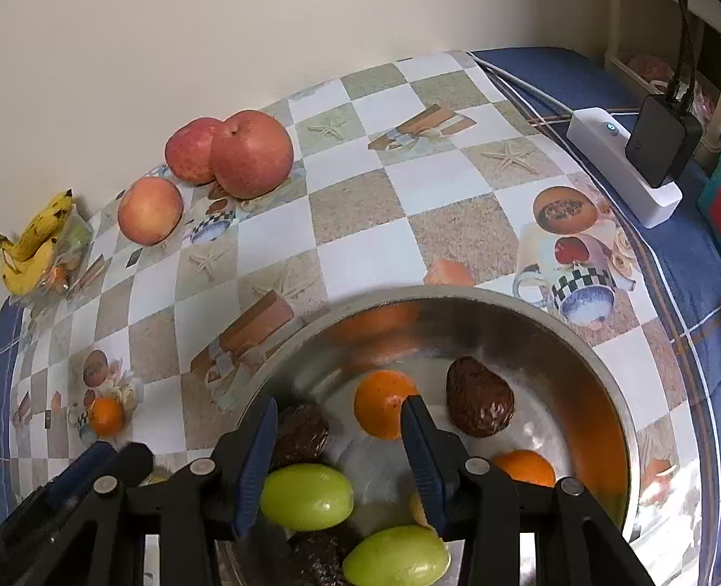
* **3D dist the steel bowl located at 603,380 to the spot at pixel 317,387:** 16.1 centimetres
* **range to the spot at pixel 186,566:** 3.8 centimetres
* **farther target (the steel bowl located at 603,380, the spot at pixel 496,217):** The spot at pixel 496,217
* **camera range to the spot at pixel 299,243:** 24.0 centimetres
